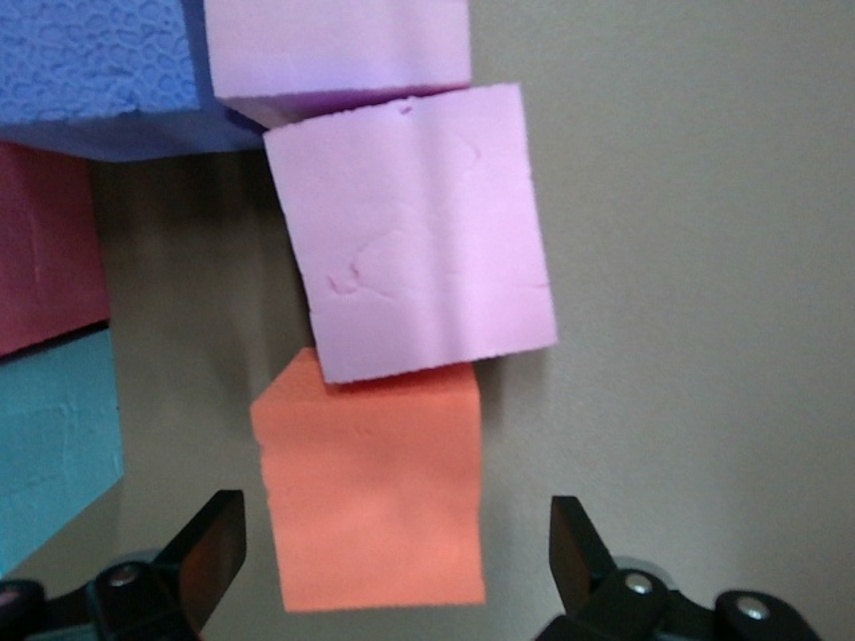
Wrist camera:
**Question:** When listing objects in order starting from the image's left edge, does the pink-red block at column 51, row 274 come before or after the gripper?
**Answer:** before

**Question:** From the camera's view, is the claim 'the pink block at column 408, row 194 is not left of the pink-red block at column 51, row 274' mistaken?
**Answer:** no

**Question:** Scanning the photo from top to bottom, which of the orange block at column 372, row 464 or the pink block at column 408, row 194 would you reach first?
**Answer:** the pink block

